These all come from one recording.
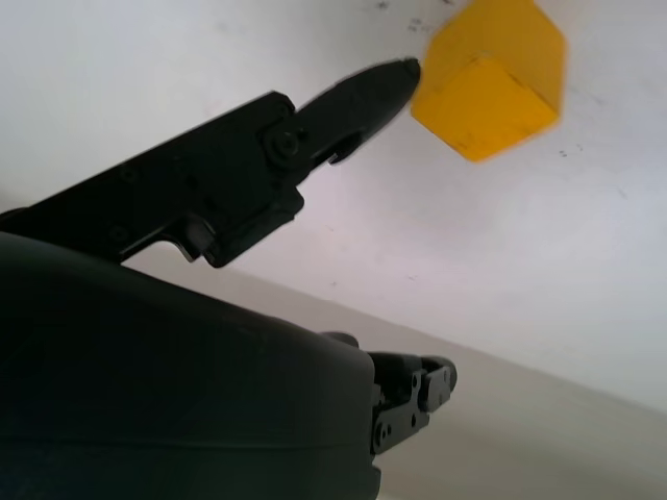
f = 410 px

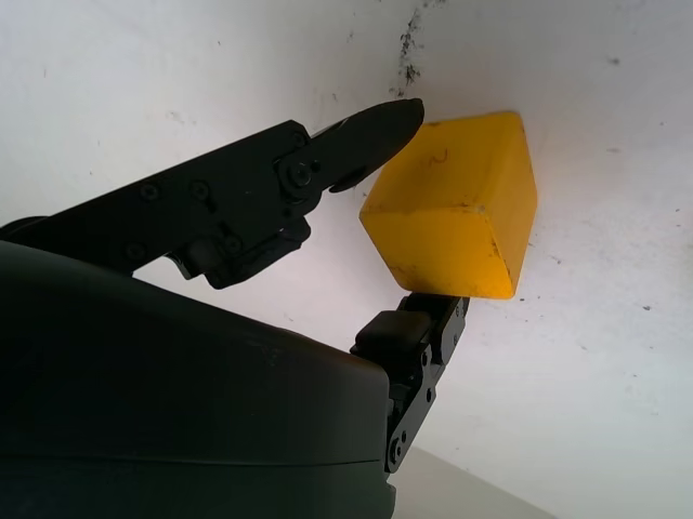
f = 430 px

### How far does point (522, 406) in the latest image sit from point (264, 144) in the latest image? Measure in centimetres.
Around 34.1 cm, point to point.

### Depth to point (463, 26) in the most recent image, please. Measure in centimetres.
I'd say 13.9 cm.

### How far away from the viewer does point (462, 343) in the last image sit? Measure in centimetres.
Its depth is about 31.3 cm.

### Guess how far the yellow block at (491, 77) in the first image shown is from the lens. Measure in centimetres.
The depth is 16.3 cm.

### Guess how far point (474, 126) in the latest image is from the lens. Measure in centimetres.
Its depth is about 15.1 cm.

